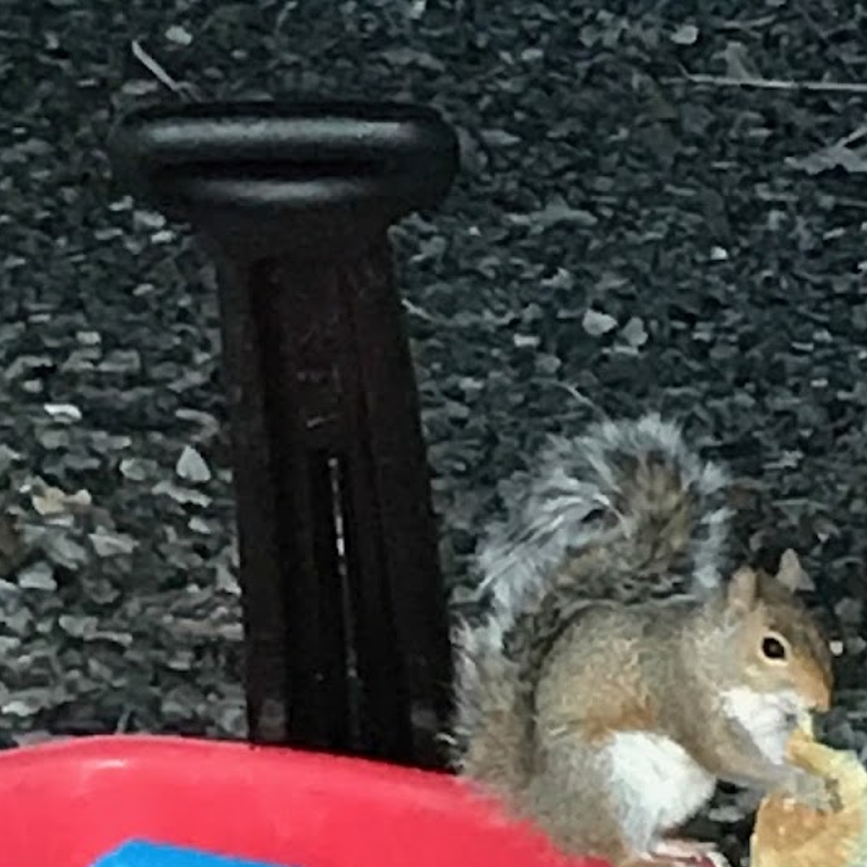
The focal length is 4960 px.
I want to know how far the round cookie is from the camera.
7.2ft

